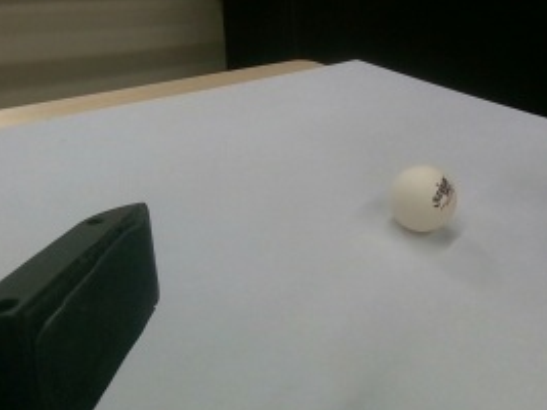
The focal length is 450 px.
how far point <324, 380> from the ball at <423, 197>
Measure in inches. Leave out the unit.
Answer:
4.6
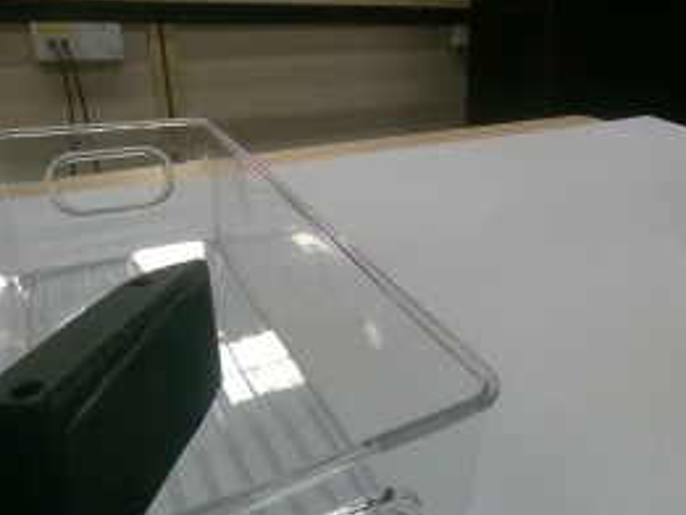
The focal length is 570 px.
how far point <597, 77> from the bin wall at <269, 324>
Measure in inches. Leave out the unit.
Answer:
48.8
